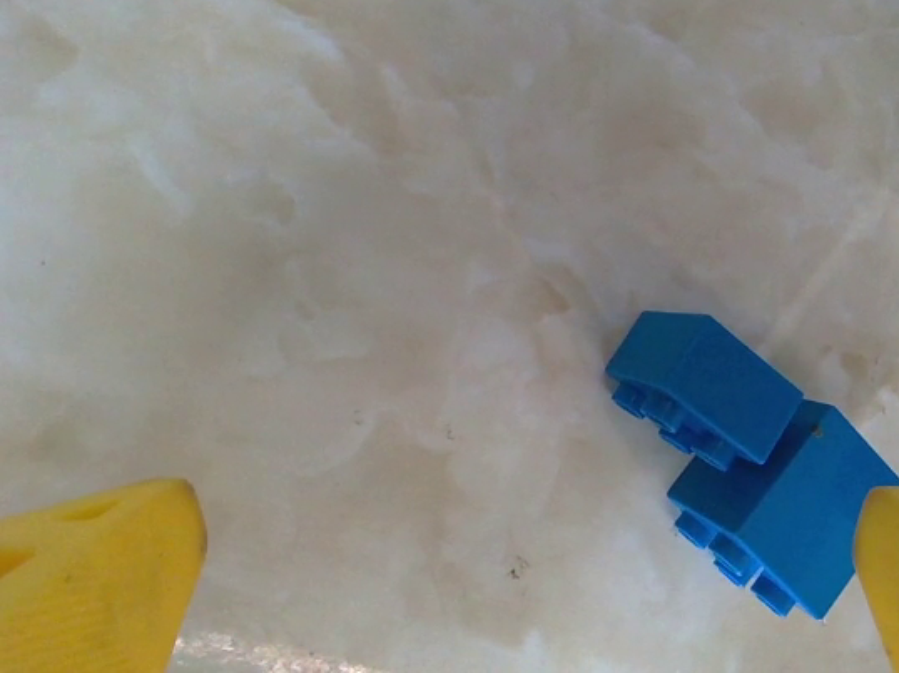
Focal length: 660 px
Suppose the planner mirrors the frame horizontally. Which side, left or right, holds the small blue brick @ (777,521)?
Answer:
Left.
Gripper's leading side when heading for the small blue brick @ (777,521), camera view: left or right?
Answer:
Right.
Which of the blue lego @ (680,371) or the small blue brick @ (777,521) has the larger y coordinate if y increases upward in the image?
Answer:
The blue lego.
